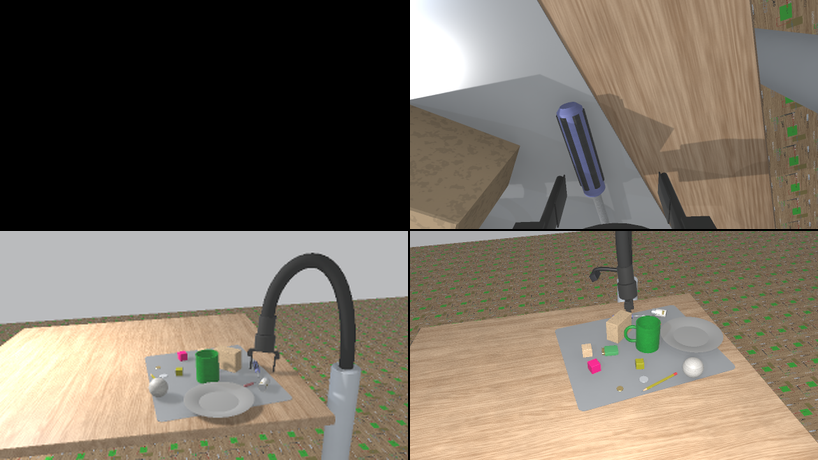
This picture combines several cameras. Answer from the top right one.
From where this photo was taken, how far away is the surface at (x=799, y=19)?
around 967 millimetres
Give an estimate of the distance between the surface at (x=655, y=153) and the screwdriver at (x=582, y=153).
around 55 millimetres
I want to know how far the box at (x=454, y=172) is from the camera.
around 126 millimetres
